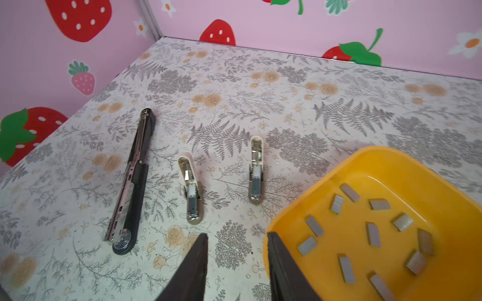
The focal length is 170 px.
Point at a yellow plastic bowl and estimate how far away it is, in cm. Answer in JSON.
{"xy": [365, 156], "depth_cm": 25.7}
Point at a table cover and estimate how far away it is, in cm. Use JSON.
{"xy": [286, 90], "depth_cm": 42.9}
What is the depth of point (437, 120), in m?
0.333
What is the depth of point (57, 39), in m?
0.462
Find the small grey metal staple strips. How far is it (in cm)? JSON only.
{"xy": [374, 235], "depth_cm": 24.0}
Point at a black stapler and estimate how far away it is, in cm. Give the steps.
Location: (137, 184)
Edge pixels: (116, 253), (155, 119)
Size in pixels = sqrt((155 - 116)**2 + (253 - 119)**2) = 140 px
Real size ~ 27.0 cm
Distance = focal length * real size / size in pixels = 170 * 27.0 / 140 = 32.8 cm
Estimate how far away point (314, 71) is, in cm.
45.4
